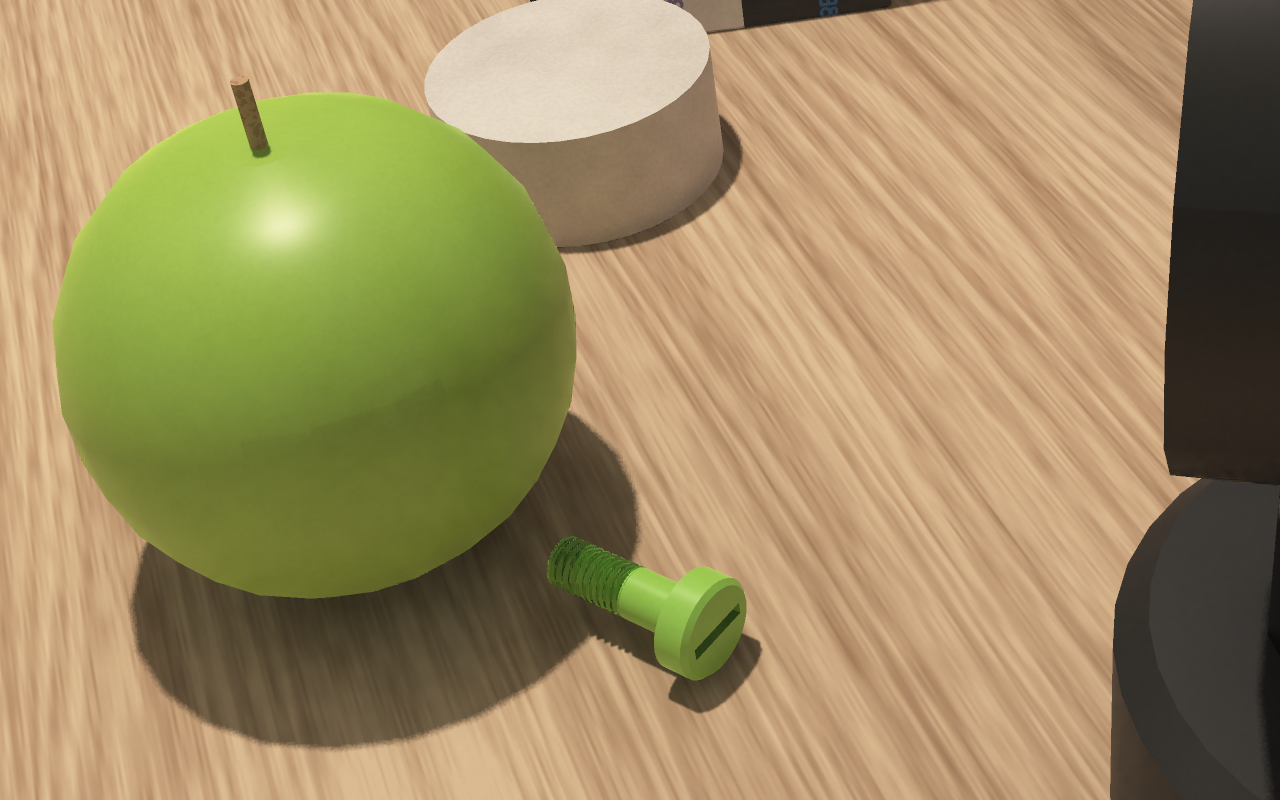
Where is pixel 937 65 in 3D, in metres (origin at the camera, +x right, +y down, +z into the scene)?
(0.059, -0.067, 0.394)

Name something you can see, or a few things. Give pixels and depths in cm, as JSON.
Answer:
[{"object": "cap", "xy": [588, 110], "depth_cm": 35.5}]

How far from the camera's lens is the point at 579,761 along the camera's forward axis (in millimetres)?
269

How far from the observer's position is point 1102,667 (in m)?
0.27

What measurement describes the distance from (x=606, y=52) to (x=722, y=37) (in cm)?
5.1

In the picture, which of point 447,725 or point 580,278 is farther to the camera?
point 580,278

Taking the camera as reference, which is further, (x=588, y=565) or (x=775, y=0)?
(x=775, y=0)

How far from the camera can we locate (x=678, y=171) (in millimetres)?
362

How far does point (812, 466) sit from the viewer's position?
0.31 metres

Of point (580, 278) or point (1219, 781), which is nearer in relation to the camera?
point (1219, 781)

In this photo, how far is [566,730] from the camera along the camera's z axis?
0.899 feet

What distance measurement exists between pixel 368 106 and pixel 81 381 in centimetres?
5.5

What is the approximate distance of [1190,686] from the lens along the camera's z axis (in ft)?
0.72

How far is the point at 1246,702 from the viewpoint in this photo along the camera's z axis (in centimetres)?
21.7

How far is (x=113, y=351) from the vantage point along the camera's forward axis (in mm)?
262

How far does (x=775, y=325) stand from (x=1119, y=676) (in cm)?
12.3

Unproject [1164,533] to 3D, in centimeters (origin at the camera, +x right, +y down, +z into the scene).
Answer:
(6.3, 1.6, 23.9)

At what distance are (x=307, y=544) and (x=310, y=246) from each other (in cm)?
4.0
